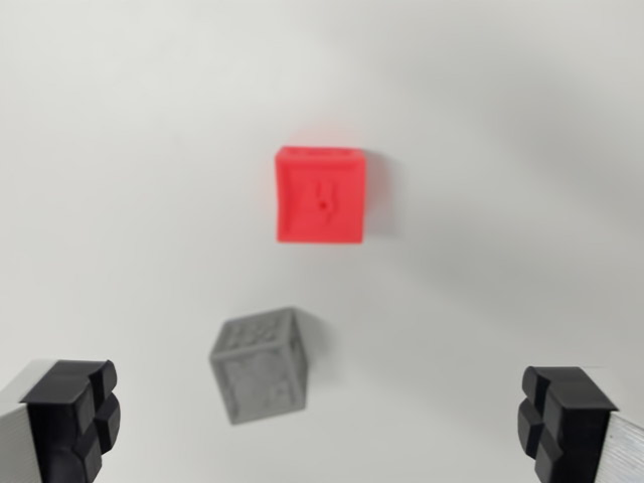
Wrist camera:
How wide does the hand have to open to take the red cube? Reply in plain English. About 5.2 cm across.
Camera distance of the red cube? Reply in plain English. Approximately 30.5 cm.
